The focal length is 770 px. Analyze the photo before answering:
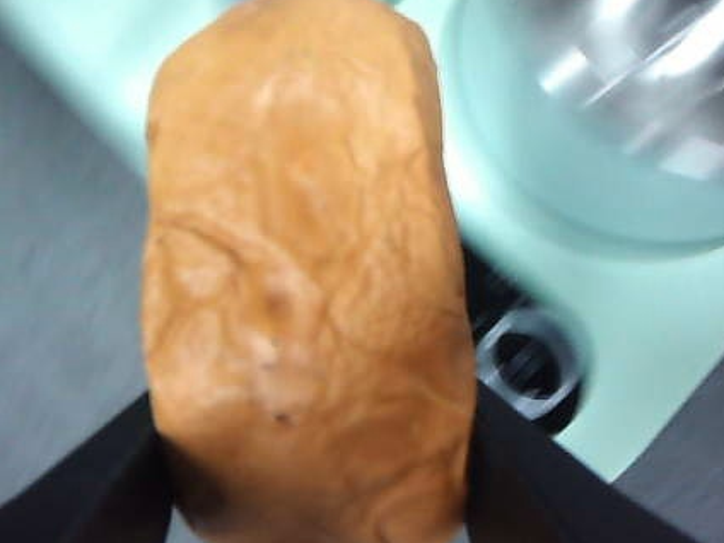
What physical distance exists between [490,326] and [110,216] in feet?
0.601

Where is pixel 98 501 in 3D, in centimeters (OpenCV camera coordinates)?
(-2.9, 2.5, 8.5)

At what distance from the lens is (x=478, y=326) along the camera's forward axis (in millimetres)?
275

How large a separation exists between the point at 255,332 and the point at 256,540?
2.9cm

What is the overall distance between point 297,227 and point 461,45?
19.9cm

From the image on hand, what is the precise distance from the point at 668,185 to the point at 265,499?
0.559ft

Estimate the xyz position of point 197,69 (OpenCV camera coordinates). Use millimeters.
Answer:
(-25, -31, 115)

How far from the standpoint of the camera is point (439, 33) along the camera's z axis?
1.021ft

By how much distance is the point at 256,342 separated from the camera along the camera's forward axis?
0.102 m

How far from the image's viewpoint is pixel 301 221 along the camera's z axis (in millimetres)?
105

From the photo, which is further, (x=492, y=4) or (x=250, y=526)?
(x=492, y=4)

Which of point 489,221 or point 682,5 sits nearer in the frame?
point 682,5

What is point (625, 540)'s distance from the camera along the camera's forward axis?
0.263ft

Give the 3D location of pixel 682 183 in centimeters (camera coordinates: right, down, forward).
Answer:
(9.2, -2.6, 22.7)

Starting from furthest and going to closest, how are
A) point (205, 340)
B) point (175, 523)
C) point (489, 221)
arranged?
point (175, 523) > point (489, 221) > point (205, 340)

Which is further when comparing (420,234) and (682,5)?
(682,5)

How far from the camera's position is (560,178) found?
0.860ft

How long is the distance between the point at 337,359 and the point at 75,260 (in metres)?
0.272

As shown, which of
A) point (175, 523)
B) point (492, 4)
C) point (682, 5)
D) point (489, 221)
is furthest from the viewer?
point (175, 523)

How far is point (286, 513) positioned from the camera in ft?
0.346

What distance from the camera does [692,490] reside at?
335 millimetres

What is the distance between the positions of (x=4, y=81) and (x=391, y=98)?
314 mm

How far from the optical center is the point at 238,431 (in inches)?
4.02
